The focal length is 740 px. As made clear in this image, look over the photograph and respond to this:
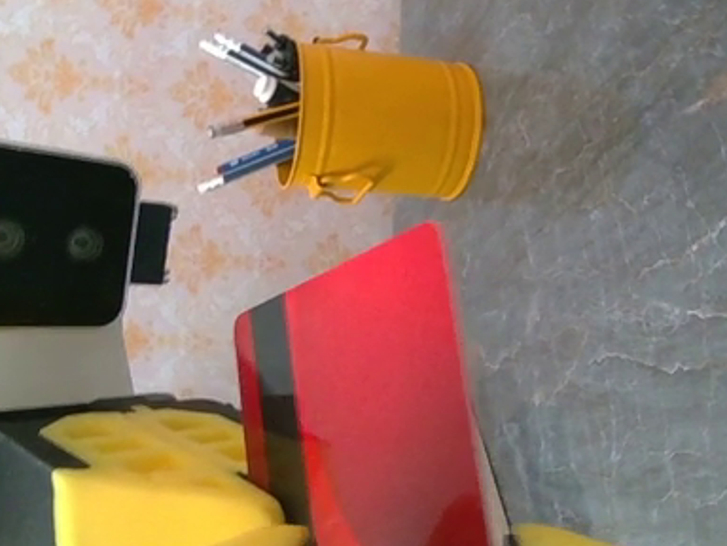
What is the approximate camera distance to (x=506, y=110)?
17.04 inches

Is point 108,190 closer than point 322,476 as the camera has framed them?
No

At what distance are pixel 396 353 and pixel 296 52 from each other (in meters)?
0.383

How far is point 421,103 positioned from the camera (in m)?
0.454

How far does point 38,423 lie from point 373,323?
9.0cm

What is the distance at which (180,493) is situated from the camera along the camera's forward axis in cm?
11.7

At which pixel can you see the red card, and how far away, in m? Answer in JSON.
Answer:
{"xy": [381, 455], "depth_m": 0.101}

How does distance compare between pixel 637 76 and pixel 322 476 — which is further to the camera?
pixel 637 76

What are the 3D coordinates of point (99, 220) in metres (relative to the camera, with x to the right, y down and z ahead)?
(-0.065, -0.013, 0.186)

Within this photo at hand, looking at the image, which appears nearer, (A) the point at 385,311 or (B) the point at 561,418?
(A) the point at 385,311

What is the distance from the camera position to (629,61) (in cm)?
32.0

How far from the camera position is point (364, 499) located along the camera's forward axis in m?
0.103

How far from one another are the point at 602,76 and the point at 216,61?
398 millimetres

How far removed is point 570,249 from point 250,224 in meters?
0.352

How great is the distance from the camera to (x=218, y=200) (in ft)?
2.104

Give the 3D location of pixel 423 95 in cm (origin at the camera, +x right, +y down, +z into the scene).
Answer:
(3.7, -10.9, 45.5)

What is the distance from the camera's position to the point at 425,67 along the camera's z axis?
46.9cm

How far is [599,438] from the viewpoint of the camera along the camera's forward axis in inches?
12.98
